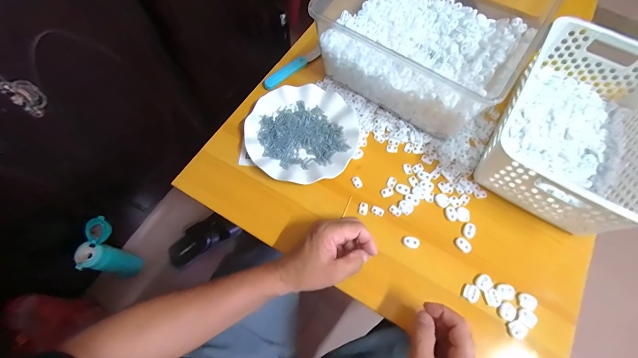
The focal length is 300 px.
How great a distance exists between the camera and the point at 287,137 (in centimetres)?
49.7

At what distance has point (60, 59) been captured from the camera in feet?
1.731

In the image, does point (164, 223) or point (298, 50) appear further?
point (164, 223)

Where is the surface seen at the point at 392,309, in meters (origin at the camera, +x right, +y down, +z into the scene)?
(0.099, 0.175, 0.403)

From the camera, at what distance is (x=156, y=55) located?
63.6 centimetres

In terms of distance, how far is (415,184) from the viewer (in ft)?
1.562

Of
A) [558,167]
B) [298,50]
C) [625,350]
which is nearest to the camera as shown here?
[558,167]

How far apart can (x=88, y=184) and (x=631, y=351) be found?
6.117ft

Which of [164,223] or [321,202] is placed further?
[164,223]

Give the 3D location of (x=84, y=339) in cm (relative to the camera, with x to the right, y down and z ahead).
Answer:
(-24.3, 16.7, 31.1)

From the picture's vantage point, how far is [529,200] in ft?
1.413

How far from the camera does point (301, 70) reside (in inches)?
22.79

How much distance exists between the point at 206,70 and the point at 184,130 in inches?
7.13

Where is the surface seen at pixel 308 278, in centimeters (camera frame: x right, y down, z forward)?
(-1.3, 11.9, 36.0)

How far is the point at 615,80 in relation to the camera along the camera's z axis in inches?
19.88

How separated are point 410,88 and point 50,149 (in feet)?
2.221

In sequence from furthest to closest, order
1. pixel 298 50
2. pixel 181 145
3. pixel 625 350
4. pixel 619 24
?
pixel 619 24 > pixel 625 350 > pixel 181 145 > pixel 298 50

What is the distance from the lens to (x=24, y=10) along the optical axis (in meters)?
0.451

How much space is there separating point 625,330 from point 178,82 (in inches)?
68.91

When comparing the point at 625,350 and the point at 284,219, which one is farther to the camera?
the point at 625,350

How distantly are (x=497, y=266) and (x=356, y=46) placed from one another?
407 mm

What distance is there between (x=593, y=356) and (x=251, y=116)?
154.5 centimetres

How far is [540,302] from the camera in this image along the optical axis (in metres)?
0.406
